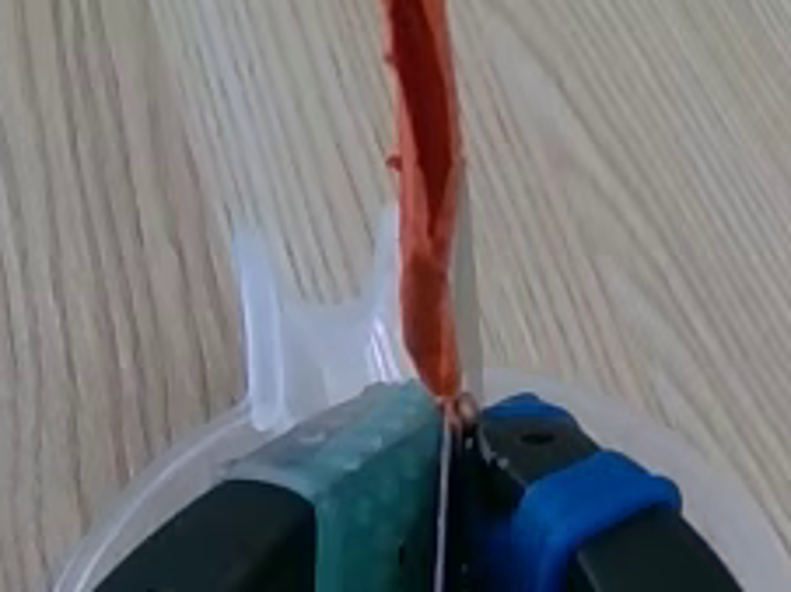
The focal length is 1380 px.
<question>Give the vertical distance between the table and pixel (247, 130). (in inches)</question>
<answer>0.0 in</answer>
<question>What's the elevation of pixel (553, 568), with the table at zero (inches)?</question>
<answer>6.2 in</answer>
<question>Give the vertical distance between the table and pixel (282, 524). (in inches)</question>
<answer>6.2 in</answer>
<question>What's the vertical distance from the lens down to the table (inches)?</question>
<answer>9.8 in</answer>
